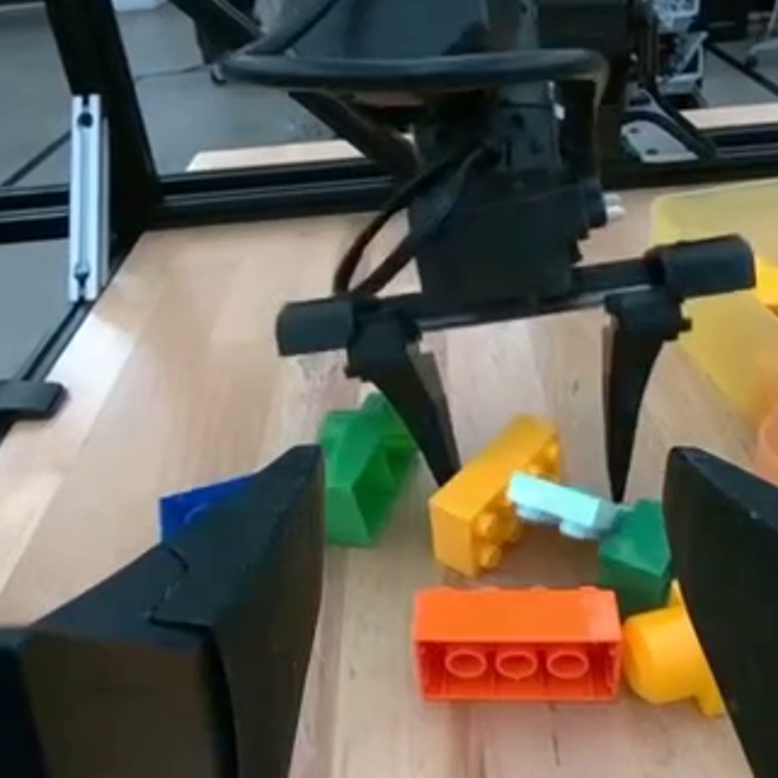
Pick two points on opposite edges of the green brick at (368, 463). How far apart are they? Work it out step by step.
Actual size: about 6.2 cm
Endpoints: (363, 399), (374, 539)
Size in pixels = sqrt((374 - 363)^2 + (539 - 399)^2) = 140 px
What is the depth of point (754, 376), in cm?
33.1
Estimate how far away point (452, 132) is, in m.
0.27
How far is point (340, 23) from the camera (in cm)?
22.5
